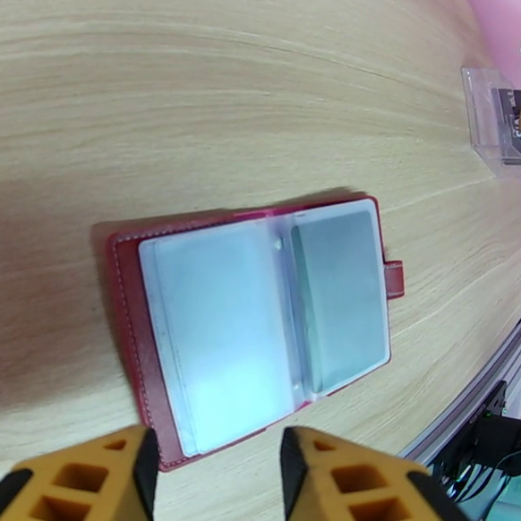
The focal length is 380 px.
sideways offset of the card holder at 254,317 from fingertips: Right: 1.6 cm.
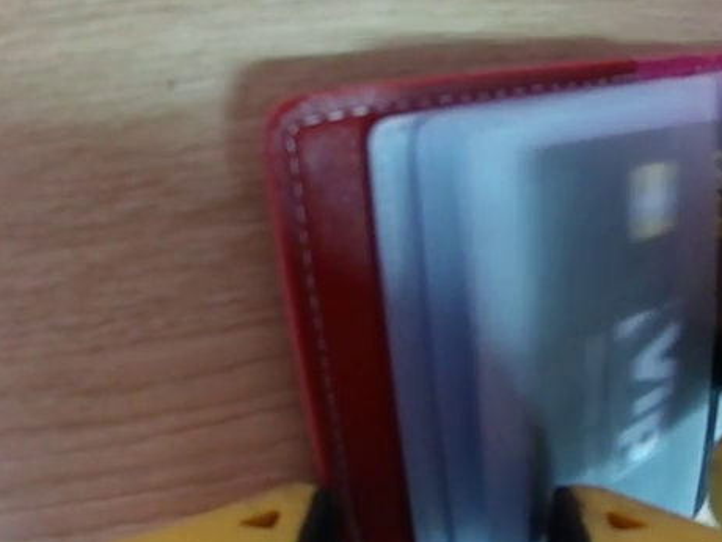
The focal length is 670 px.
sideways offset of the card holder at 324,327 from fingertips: Left: 1.6 cm.
